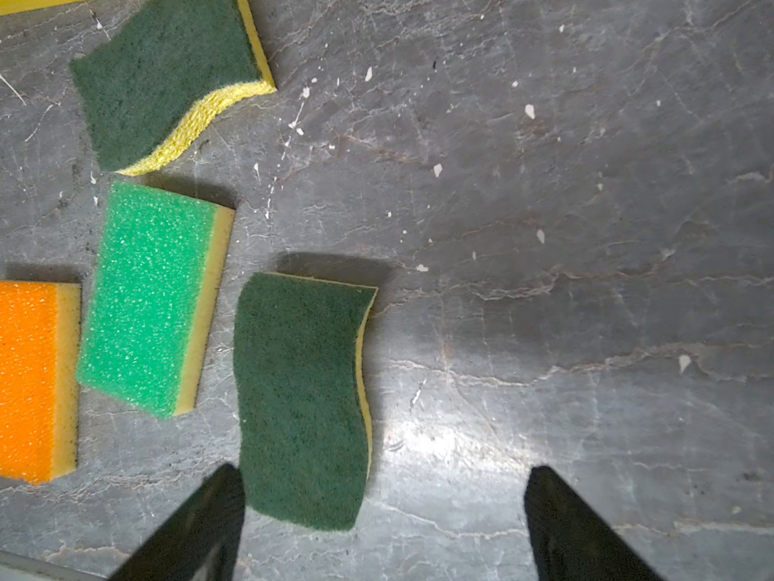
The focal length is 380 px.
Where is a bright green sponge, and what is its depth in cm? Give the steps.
Pixel: (154, 298)
Edge pixels: (129, 404), (174, 192)
Size in the image = sqrt((174 - 129)**2 + (404 - 192)**2) = 217 px
True size ~ 11.5 cm
Distance = focal length * true size / size in the image = 380 * 11.5 / 217 = 20.1 cm
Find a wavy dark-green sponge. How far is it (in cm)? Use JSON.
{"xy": [302, 396], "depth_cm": 18.3}
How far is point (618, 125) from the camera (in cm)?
17.3
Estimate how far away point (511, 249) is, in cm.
18.4
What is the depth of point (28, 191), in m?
0.260
